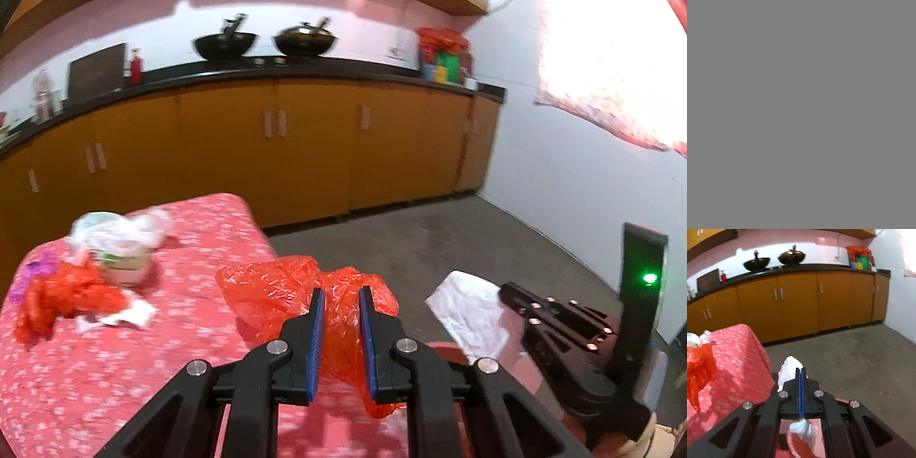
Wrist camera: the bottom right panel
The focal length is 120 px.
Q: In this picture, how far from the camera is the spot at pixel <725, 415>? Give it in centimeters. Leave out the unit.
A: 13.9
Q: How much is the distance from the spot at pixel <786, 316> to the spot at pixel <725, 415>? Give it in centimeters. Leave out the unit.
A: 103.1
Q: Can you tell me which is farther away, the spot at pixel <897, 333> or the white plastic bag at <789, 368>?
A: spot at pixel <897, 333>
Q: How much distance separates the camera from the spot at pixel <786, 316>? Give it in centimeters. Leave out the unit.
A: 109.5
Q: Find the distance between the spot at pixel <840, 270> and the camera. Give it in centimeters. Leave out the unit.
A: 95.9
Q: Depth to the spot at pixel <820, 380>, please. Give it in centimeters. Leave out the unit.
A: 79.7
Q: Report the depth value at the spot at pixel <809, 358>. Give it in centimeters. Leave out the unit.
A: 101.8
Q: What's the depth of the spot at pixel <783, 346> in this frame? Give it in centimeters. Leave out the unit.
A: 122.4
